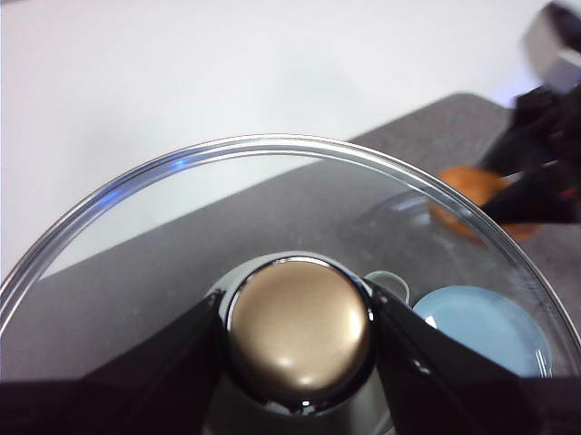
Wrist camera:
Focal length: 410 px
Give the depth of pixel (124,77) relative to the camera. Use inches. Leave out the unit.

27

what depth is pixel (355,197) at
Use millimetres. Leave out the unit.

902

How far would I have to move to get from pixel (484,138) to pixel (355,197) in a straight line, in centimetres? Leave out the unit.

40

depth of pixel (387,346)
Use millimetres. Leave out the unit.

106

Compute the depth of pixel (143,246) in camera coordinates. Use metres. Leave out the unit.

0.85

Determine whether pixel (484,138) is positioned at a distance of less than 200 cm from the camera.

Yep

